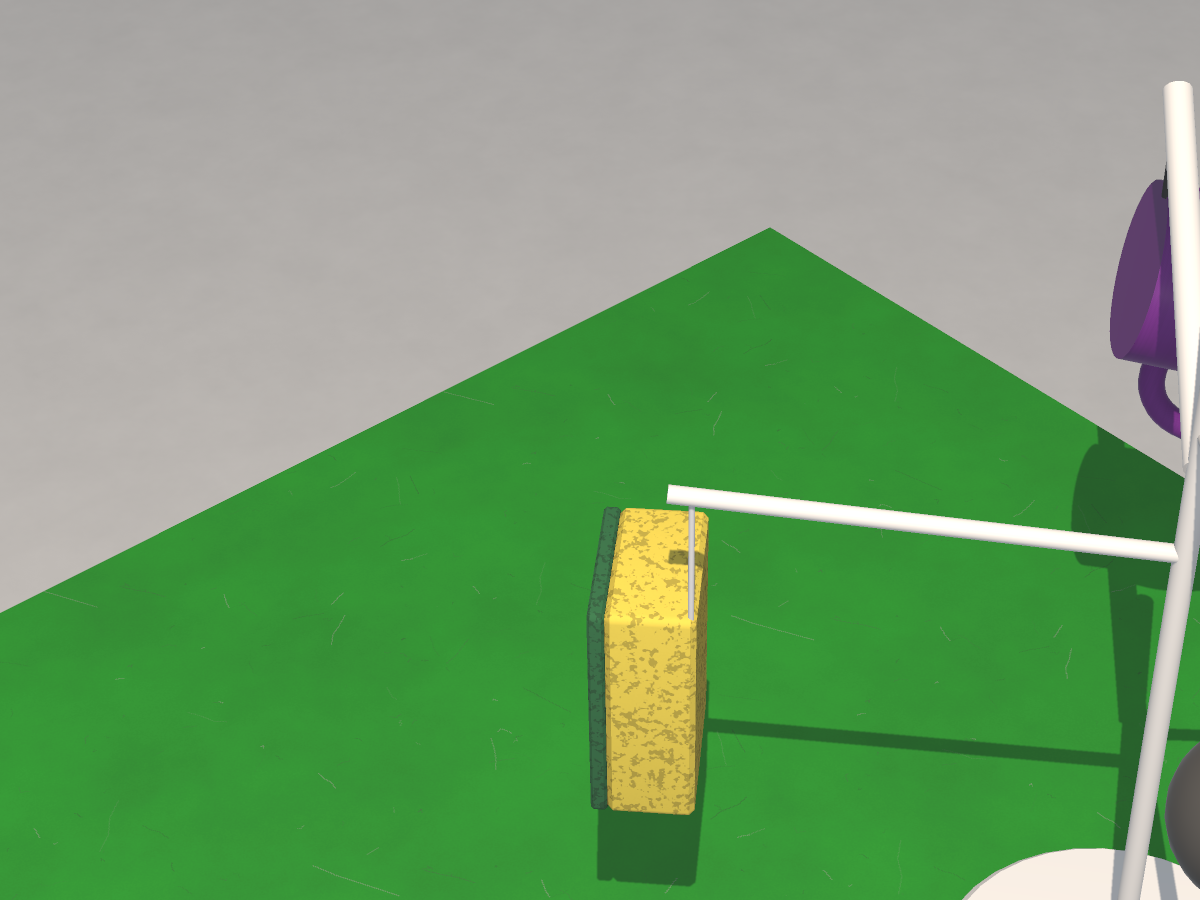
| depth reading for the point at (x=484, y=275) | 267.4 centimetres |
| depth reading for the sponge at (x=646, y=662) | 88.9 centimetres |
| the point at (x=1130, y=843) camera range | 92.4 centimetres |
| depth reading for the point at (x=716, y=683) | 112.0 centimetres |
